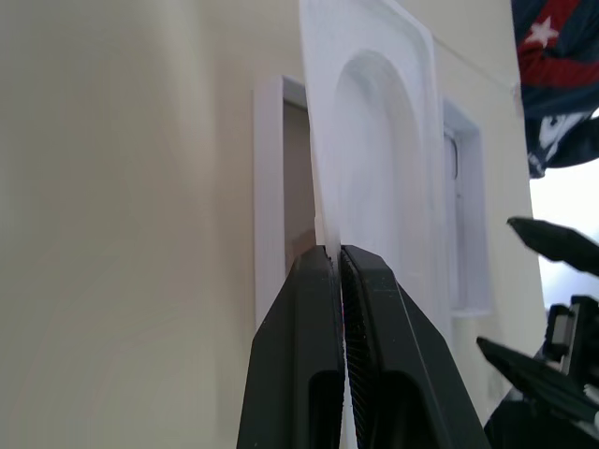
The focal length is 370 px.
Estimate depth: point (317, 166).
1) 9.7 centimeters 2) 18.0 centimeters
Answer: 1
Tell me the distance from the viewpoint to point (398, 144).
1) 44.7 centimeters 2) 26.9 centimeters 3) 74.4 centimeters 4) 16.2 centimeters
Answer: 4
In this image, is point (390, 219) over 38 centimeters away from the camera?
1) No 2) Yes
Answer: 1
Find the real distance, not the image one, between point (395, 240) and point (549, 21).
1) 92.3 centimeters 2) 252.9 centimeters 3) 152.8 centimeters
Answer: 1
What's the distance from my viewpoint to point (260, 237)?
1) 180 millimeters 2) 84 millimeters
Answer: 1
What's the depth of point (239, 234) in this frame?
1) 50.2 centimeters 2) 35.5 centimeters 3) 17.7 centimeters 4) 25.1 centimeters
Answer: 3
